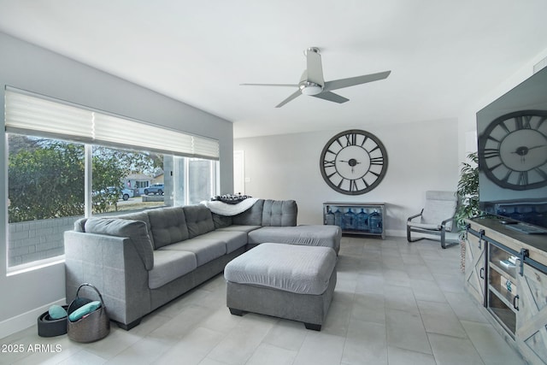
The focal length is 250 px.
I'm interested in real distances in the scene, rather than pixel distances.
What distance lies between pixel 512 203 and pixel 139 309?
10.3 ft

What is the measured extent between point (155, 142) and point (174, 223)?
1.16 metres

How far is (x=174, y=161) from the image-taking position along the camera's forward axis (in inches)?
153

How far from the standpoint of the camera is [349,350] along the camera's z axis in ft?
5.67

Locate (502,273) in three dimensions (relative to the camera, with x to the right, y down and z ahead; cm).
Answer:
(172, 69, 186)

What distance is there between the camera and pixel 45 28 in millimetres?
1957

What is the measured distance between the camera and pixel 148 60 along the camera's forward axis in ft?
8.04

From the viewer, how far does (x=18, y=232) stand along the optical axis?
2154mm

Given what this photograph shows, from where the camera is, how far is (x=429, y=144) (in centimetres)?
502

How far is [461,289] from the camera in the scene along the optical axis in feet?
8.71

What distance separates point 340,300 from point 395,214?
342cm

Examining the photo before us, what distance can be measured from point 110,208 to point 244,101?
2237 mm

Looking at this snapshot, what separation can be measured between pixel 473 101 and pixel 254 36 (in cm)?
361

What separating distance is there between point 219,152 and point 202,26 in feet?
9.48

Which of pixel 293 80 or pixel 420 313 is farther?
pixel 293 80

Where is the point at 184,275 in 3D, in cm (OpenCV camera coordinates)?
(-92, 96, 256)

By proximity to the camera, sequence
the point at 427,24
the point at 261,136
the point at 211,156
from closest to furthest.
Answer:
the point at 427,24, the point at 211,156, the point at 261,136

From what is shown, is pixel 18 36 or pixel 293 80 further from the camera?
pixel 293 80

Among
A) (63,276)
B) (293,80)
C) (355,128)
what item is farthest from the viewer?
(355,128)

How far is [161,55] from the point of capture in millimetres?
2350

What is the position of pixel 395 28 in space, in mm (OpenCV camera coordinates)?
(955, -1207, 1947)

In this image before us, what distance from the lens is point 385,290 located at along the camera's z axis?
2.68m

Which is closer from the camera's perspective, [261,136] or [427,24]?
[427,24]
